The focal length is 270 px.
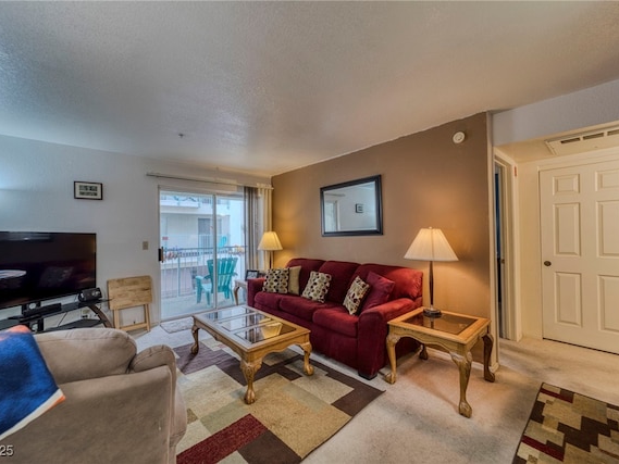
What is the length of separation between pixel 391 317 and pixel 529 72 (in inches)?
81.2

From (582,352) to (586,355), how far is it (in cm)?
7

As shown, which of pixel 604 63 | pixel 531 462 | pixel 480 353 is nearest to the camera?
pixel 531 462

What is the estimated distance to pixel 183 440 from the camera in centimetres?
160

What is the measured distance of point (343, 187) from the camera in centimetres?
374

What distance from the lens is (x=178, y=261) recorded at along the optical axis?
13.7 ft

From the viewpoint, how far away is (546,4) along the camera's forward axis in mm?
1359

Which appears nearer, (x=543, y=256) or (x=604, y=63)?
(x=604, y=63)

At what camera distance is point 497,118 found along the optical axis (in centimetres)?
253

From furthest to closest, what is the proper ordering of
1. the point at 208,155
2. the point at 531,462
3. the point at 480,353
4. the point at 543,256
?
the point at 208,155
the point at 543,256
the point at 480,353
the point at 531,462

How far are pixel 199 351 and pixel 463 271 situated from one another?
2.78 m

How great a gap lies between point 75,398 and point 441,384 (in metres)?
2.41

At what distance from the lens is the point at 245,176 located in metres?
4.70

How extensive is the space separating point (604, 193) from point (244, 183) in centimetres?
447

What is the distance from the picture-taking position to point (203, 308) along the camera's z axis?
4376 mm

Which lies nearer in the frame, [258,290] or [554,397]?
[554,397]

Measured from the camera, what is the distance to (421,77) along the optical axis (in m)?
1.92

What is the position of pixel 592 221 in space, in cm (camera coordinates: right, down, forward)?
(284, -11, 285)

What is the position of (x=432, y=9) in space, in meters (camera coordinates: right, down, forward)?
(0.59, -1.08, 1.34)

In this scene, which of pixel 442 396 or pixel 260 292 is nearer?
pixel 442 396

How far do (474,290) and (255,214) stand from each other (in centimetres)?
343

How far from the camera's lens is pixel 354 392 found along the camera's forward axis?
2.12 meters

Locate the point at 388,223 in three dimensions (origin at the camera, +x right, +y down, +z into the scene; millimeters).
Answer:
(926, -101, 3243)
